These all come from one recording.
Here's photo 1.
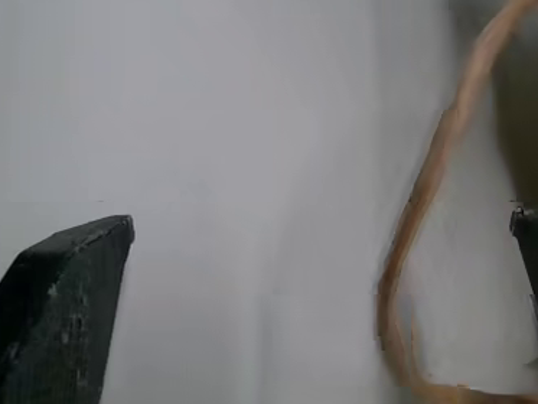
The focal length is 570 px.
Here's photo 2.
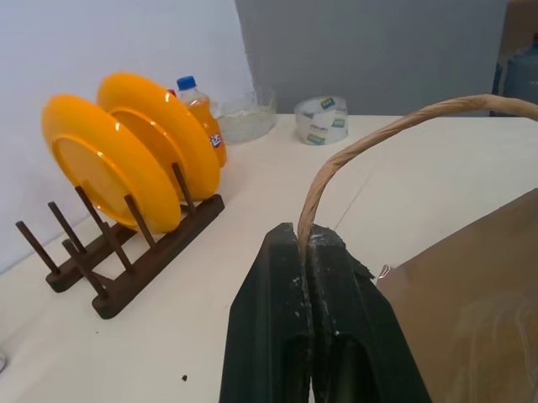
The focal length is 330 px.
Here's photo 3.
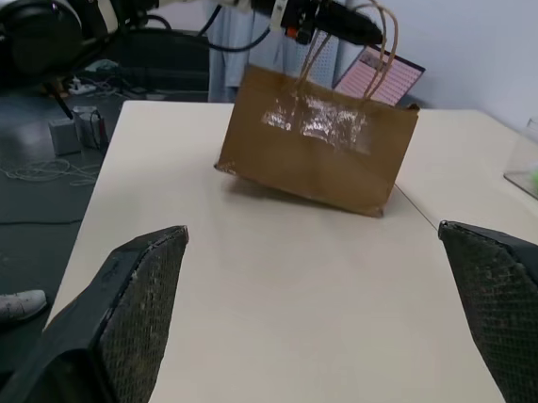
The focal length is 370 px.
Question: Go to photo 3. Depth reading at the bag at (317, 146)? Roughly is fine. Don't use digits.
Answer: Forty-one centimetres

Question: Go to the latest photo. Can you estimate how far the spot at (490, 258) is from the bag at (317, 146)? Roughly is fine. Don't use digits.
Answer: Thirty-four centimetres

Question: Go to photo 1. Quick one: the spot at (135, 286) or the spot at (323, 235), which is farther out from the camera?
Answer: The spot at (323, 235)

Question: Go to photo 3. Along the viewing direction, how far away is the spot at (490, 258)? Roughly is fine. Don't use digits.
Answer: Eight centimetres

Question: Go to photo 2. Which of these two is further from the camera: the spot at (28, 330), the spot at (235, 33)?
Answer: The spot at (235, 33)

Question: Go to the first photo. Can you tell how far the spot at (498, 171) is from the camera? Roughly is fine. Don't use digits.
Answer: Sixteen centimetres

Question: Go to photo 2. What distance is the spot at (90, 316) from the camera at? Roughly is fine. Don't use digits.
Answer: Thirty-four centimetres

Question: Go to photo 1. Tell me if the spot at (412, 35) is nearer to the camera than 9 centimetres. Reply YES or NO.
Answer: NO

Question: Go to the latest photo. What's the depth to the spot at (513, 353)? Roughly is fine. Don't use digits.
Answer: Seven centimetres

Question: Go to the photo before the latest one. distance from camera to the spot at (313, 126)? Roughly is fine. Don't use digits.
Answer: Fifty-six centimetres

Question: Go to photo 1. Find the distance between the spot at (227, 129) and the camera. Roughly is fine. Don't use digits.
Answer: Fourteen centimetres

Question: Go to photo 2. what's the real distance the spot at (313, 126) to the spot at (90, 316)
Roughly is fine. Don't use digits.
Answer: Forty-two centimetres

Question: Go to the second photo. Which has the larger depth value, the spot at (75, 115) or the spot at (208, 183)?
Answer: The spot at (208, 183)

